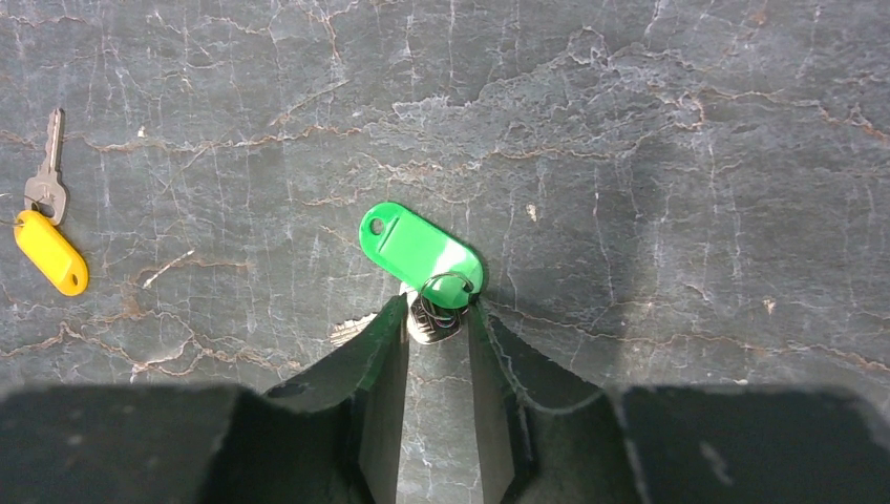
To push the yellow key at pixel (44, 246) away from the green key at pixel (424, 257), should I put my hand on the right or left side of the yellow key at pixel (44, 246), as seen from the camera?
Right
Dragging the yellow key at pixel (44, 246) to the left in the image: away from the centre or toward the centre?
Away from the centre
